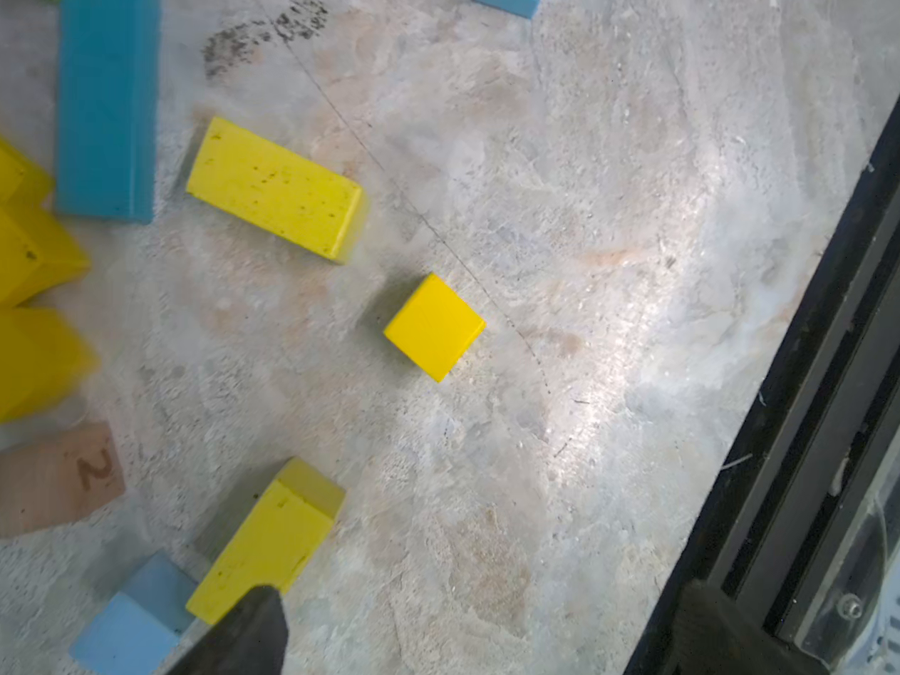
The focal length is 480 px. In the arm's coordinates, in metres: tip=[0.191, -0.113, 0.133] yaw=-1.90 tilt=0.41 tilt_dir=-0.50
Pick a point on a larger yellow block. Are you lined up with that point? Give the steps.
Larger yellow block: at (7, 252)
Going straight down, the gripper lands at: (462, 424)
Offset right in the picture ≈ -0.164 m
Offset up in the picture ≈ 0.071 m
Picture right, in the arm's axes = (cos(yaw), sin(yaw)) = (cos(-1.90), sin(-1.90)) = (-0.323, -0.946)
Picture up, in the arm's axes = (-sin(yaw), cos(yaw)) = (0.946, -0.323)
Move = offset right × picture right + offset up × picture up = -0.164 × (-0.323, -0.946) + 0.071 × (0.946, -0.323) = (0.120, 0.132) m
Goal = tip + move = (0.191, -0.113) + (0.120, 0.132) = (0.311, 0.019) m
Distance to move = √(0.120² + 0.132²) = 0.178 m
Lined up (within 0.02 m)? 0.178 ≥ 0.02, so no
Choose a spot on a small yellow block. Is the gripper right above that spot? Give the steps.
Small yellow block: at (287, 525)
Going straight down, the gripper lands at: (462, 424)
Offset right in the picture ≈ -0.069 m
Offset up in the picture ≈ -0.028 m
Picture right, in the arm's axes = (cos(yaw), sin(yaw)) = (cos(-1.90), sin(-1.90)) = (-0.323, -0.946)
Picture up, in the arm's axes = (-sin(yaw), cos(yaw)) = (0.946, -0.323)
Move = offset right × picture right + offset up × picture up = -0.069 × (-0.323, -0.946) + (-0.028) × (0.946, -0.323) = (-0.004, 0.074) m
Goal = tip + move = (0.191, -0.113) + (-0.004, 0.074) = (0.187, -0.039) m
Distance to move = √((-0.004)² + 0.074²) = 0.074 m
Lined up (within 0.02 m)? 0.074 ≥ 0.02, so no
